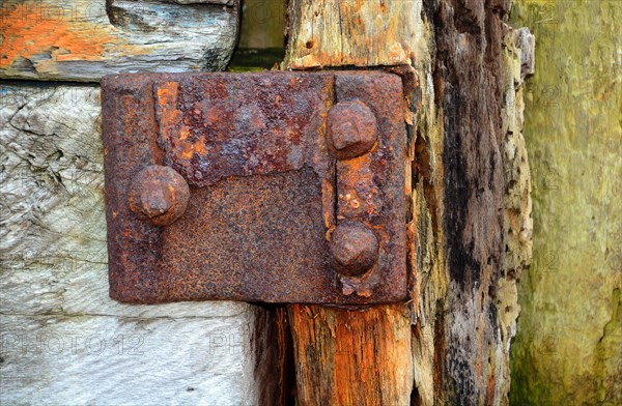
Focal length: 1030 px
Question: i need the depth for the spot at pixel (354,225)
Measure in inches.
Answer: 26.9 inches

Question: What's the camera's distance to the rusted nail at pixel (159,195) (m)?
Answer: 0.673 meters

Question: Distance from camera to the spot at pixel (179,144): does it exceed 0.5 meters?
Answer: Yes

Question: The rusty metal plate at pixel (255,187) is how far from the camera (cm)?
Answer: 69.4 centimeters

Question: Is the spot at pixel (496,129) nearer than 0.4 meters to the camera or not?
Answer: No

